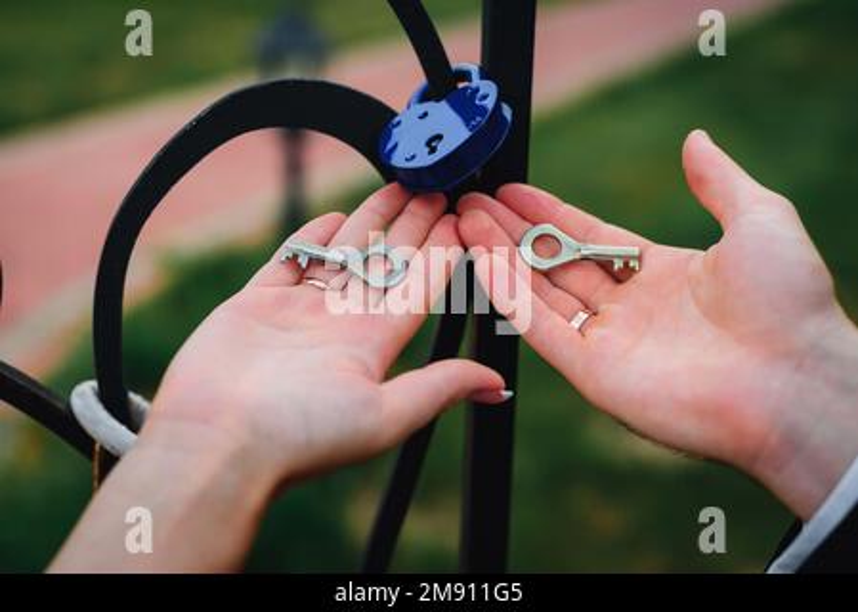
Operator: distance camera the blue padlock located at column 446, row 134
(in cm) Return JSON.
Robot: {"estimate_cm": 64.8}
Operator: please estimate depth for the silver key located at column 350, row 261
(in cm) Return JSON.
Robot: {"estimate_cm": 69.6}
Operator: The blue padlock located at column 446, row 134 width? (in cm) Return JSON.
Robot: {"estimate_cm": 5.4}
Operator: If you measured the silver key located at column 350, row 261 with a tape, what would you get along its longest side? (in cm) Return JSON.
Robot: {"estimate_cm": 5.6}
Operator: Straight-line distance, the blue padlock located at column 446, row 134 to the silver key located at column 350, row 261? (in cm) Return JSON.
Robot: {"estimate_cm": 8.2}
